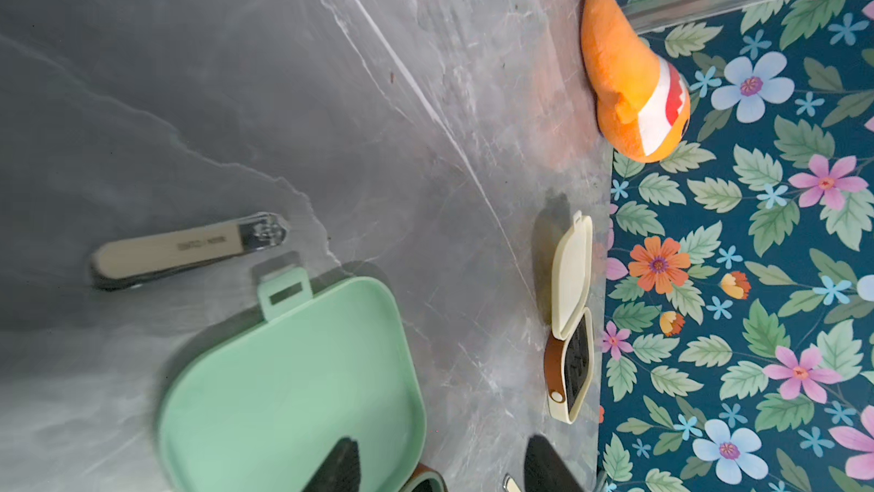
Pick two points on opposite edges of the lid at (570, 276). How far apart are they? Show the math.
True size ≈ 12.1 cm
Edge pixels: (568, 336), (574, 215)
Size in the image = √((574 - 568)² + (336 - 215)²) = 121 px
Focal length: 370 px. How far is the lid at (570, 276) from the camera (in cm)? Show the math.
Distance = focal length · true size / size in the image = 370 · 12.1 / 121 = 37.0 cm
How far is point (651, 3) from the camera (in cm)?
56.2
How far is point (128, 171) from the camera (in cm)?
10.9
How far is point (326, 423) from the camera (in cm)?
17.0
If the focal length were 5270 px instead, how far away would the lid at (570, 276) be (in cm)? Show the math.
Distance = focal length · true size / size in the image = 5270 · 12.1 / 121 = 527.0 cm
